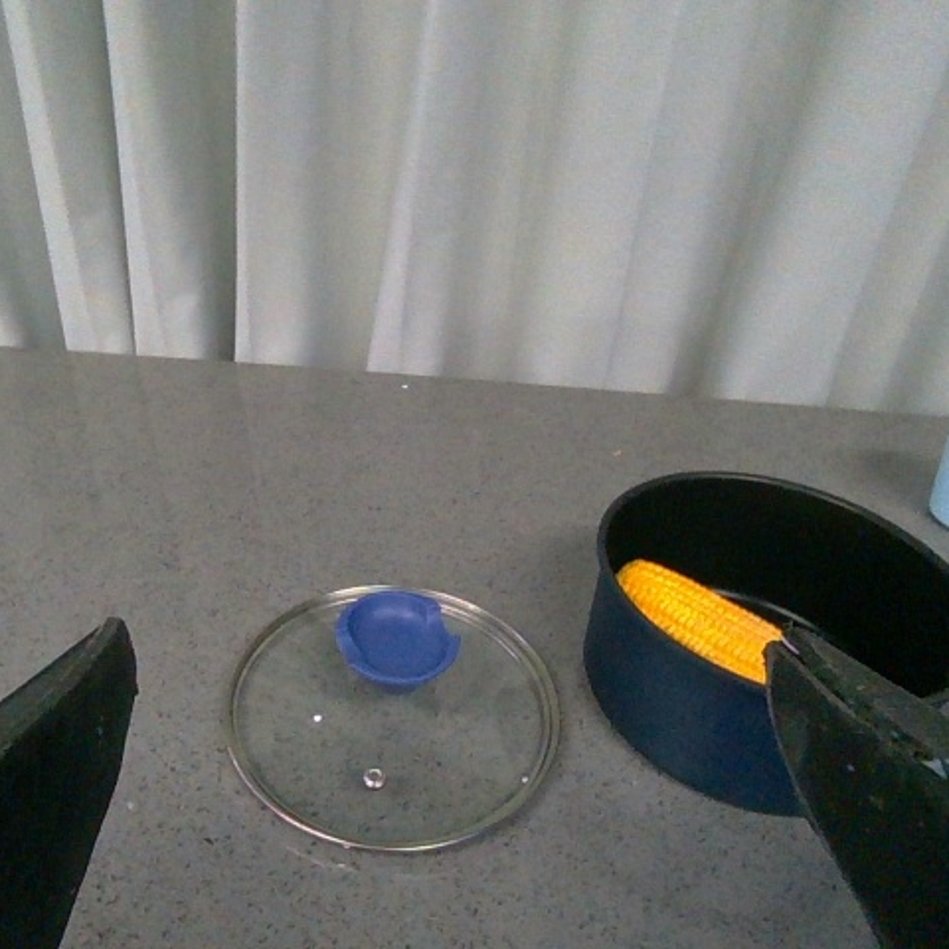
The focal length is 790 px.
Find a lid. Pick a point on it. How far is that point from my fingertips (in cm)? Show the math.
Where the fingertips would meet: pixel (438, 652), depth ≈ 10.2 cm
Lid: pixel (368, 762), depth ≈ 37.4 cm
Forward = object depth − fingertip depth = 37.4 − 10.2 = 27.2 cm
Right of the fingertips ≈ -0.9 cm
Down from the fingertips ≈ 11.0 cm
Total distance = √(forward² + right² + down²) = √(27.2² + (-0.9)² + 11.0²) = 29.4 cm
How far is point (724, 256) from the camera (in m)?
0.67
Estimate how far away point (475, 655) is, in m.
0.44
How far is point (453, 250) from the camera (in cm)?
68.2
